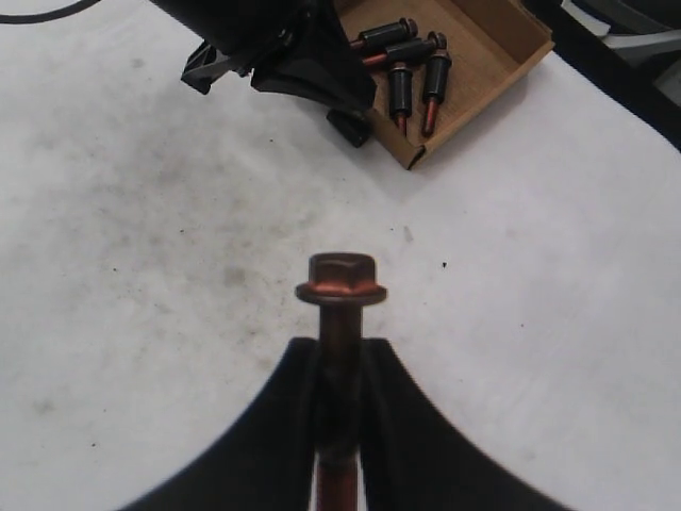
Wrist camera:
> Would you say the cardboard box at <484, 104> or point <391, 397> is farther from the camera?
the cardboard box at <484, 104>
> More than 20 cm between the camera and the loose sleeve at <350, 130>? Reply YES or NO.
YES
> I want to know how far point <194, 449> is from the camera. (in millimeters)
330 mm
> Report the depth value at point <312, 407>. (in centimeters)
9.5 cm
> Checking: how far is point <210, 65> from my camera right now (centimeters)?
30.5 cm
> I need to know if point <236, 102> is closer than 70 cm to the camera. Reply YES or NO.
YES
